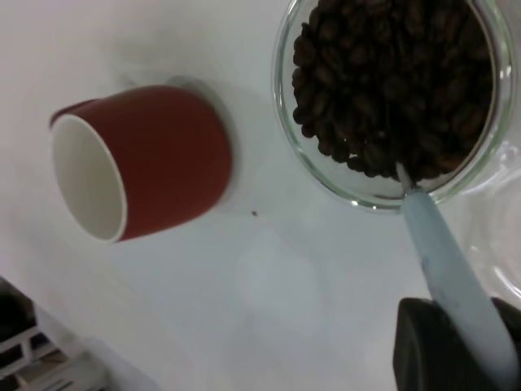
Suppose a person claims the red cup is farther from the lens than the handle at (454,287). Is that person right or wrong?
A: right B: wrong
A
To swap the places of the handle and the red cup, which way in the image must the handle move, left or right?
A: right B: left
B
If objects were handed over in order from the top of the image to the bottom, which of the red cup or the handle would be handed over last?
A: the red cup B: the handle
B
Spin the picture half a turn in its own plane. Which side of the red cup is the handle on then, left or right?
A: left B: right
A
Which of the handle or the red cup would a ball rolled straight from the camera at constant speed hit first, if aimed at each in turn?
A: the handle B: the red cup
A
Ranked by vertical place in the image, with rank 1 nearest the top edge, which of the handle or the red cup has the higher-numbered rank?
A: the red cup B: the handle
B
